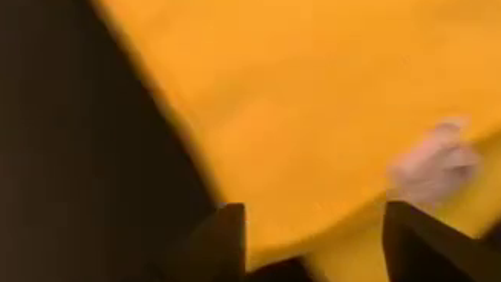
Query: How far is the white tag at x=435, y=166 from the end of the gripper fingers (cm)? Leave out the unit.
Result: 4.3
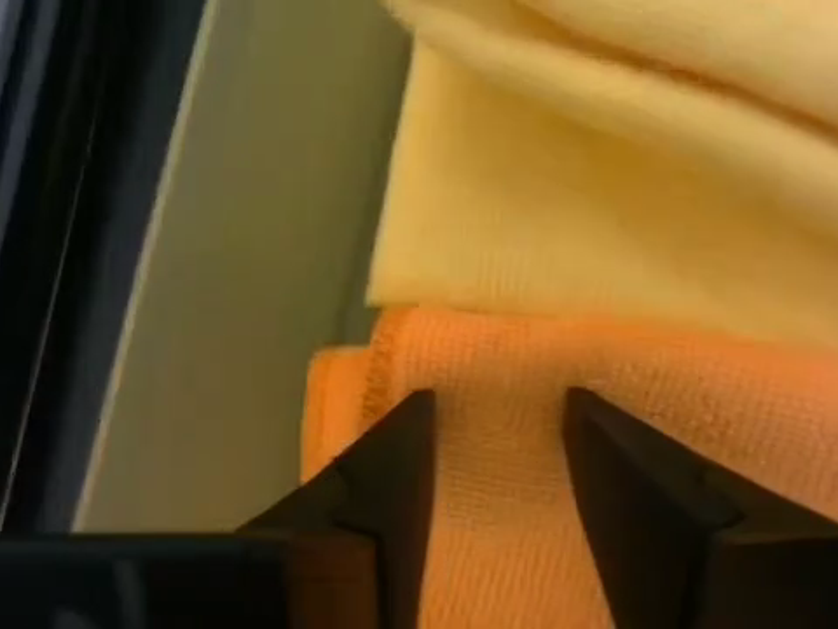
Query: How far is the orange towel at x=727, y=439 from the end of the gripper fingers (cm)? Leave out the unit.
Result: 4.0
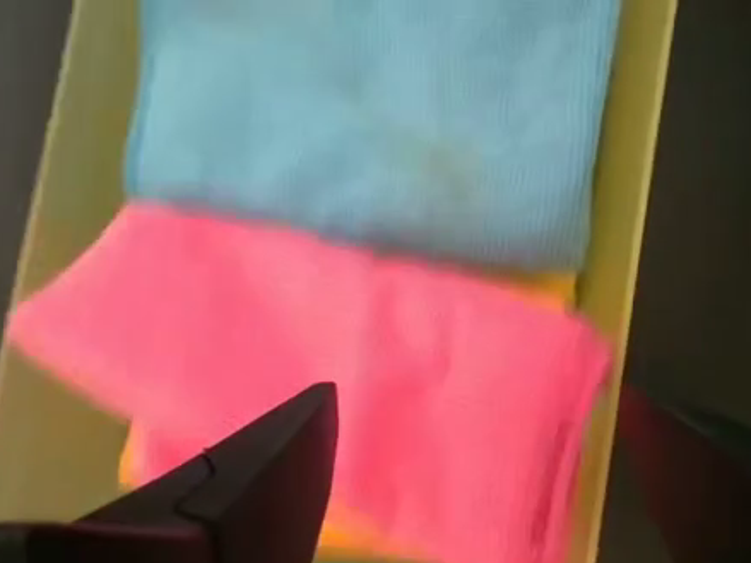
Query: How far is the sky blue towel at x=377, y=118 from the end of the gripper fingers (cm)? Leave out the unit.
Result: 10.4
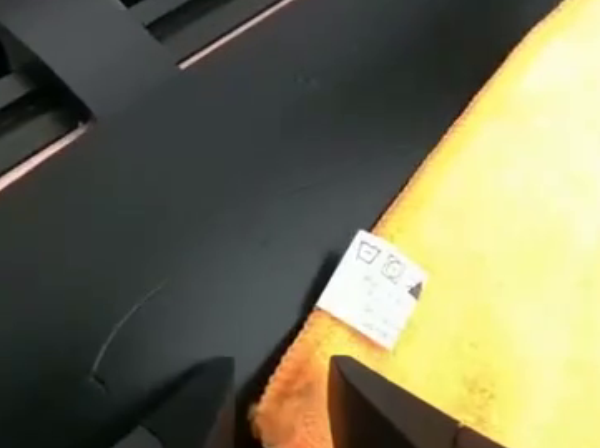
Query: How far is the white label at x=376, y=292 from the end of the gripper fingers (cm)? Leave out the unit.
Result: 3.1
